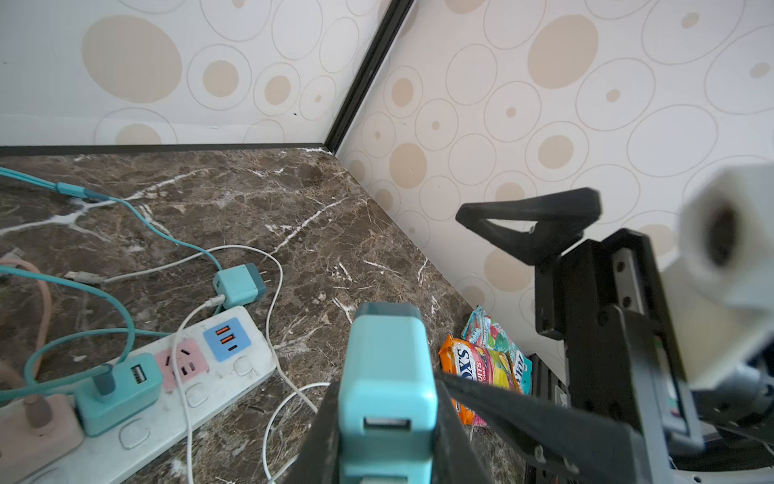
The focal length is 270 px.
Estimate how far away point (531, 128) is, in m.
0.533
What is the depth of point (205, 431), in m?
0.246
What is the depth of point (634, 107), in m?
0.452
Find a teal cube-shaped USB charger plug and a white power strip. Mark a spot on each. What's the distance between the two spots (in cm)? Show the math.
Teal cube-shaped USB charger plug: pixel (238, 283), depth ≈ 31.8 cm
White power strip: pixel (111, 456), depth ≈ 18.9 cm
Gap across the image ≈ 9.8 cm
Depth gap = 31.8 - 18.9 = 12.9 cm
Total distance = sqrt(gap across the image^2 + depth gap^2) = sqrt(9.8^2 + 12.9^2) = 16.2 cm
